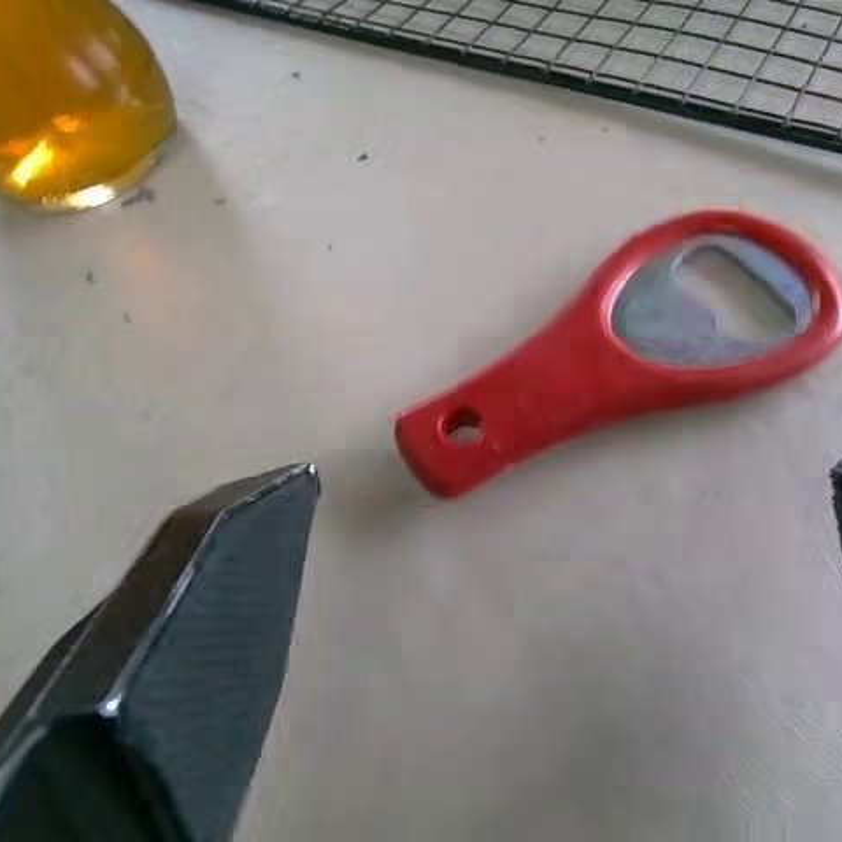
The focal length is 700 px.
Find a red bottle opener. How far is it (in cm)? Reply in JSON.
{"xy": [616, 358], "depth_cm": 13.3}
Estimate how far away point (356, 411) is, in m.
0.14
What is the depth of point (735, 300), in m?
0.14
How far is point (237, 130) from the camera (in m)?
0.20
